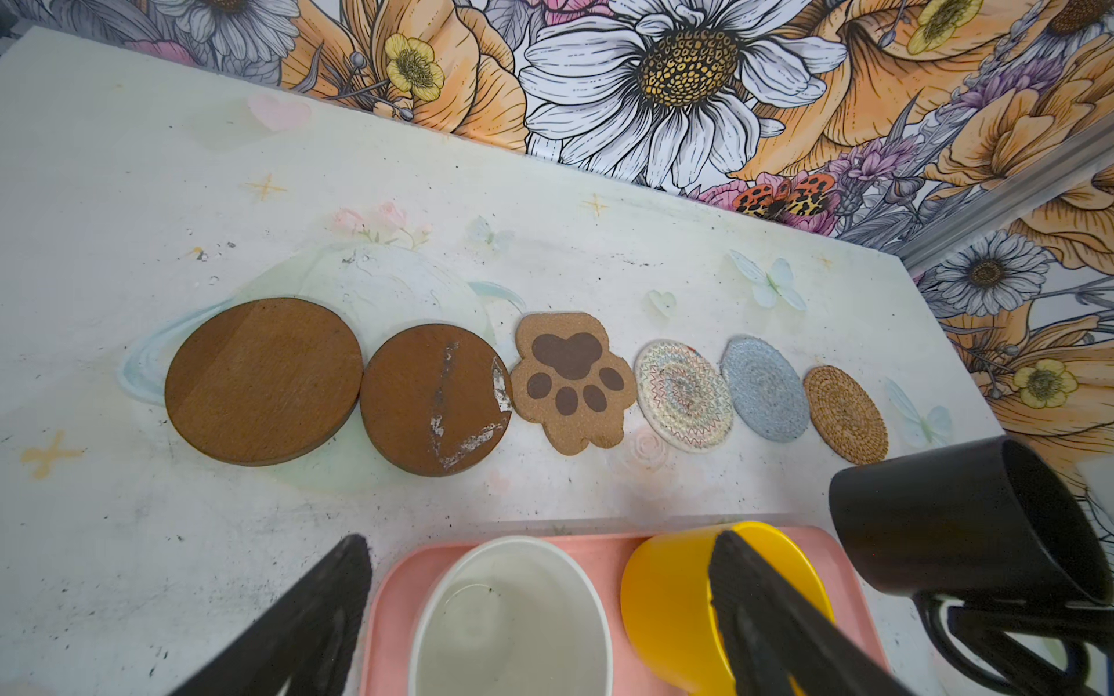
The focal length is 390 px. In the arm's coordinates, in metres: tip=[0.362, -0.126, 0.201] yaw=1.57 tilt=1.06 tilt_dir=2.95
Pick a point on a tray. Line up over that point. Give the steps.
Tray: at (398, 579)
Going straight down, the gripper lands at: (444, 588)
Offset right in the picture: about -0.028 m
Offset up in the picture: about 0.005 m
Picture right, in the arm's axes = (cos(yaw), sin(yaw)) = (cos(1.57), sin(1.57)) = (0.001, 1.000)
Picture up, in the arm's axes = (-sin(yaw), cos(yaw)) = (-1.000, 0.001)
Move = offset right * picture right + offset up * picture up = -0.028 * (0.001, 1.000) + 0.005 * (-1.000, 0.001) = (-0.005, -0.028) m
Goal = tip + move = (0.362, -0.126) + (-0.005, -0.028) = (0.357, -0.154) m
Length of the move = sqrt((-0.005)^2 + (-0.028)^2) = 0.028 m
Lined up to begin with (within 0.02 m)? 0.028 >= 0.02, so no
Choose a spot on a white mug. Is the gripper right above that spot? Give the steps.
White mug: at (512, 615)
Going straight down, the gripper lands at: (444, 588)
Offset right in the picture: about 0.042 m
Offset up in the picture: about -0.014 m
Picture right, in the arm's axes = (cos(yaw), sin(yaw)) = (cos(1.57), sin(1.57)) = (0.001, 1.000)
Picture up, in the arm's axes = (-sin(yaw), cos(yaw)) = (-1.000, 0.001)
Move = offset right * picture right + offset up * picture up = 0.042 * (0.001, 1.000) + (-0.014) * (-1.000, 0.001) = (0.014, 0.042) m
Goal = tip + move = (0.362, -0.126) + (0.014, 0.042) = (0.376, -0.084) m
Length of the move = sqrt(0.014^2 + 0.042^2) = 0.044 m
Lined up (within 0.02 m)? 0.044 >= 0.02, so no
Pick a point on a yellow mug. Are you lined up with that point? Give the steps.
Yellow mug: at (669, 590)
Going straight down, the gripper lands at: (444, 588)
Offset right in the picture: about 0.114 m
Offset up in the picture: about -0.004 m
Picture right, in the arm's axes = (cos(yaw), sin(yaw)) = (cos(1.57), sin(1.57)) = (0.001, 1.000)
Picture up, in the arm's axes = (-sin(yaw), cos(yaw)) = (-1.000, 0.001)
Move = offset right * picture right + offset up * picture up = 0.114 * (0.001, 1.000) + (-0.004) * (-1.000, 0.001) = (0.004, 0.114) m
Goal = tip + move = (0.362, -0.126) + (0.004, 0.114) = (0.366, -0.012) m
Length of the move = sqrt(0.004^2 + 0.114^2) = 0.114 m
Lined up (within 0.02 m)? 0.114 >= 0.02, so no
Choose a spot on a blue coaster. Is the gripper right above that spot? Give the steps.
Blue coaster: at (765, 389)
Going straight down, the gripper lands at: (444, 588)
Offset right in the picture: about 0.308 m
Offset up in the picture: about 0.164 m
Picture right, in the arm's axes = (cos(yaw), sin(yaw)) = (cos(1.57), sin(1.57)) = (0.001, 1.000)
Picture up, in the arm's axes = (-sin(yaw), cos(yaw)) = (-1.000, 0.001)
Move = offset right * picture right + offset up * picture up = 0.308 * (0.001, 1.000) + 0.164 * (-1.000, 0.001) = (-0.164, 0.308) m
Goal = tip + move = (0.362, -0.126) + (-0.164, 0.308) = (0.198, 0.182) m
Length of the move = sqrt((-0.164)^2 + 0.308^2) = 0.349 m
Lined up (within 0.02 m)? 0.349 >= 0.02, so no
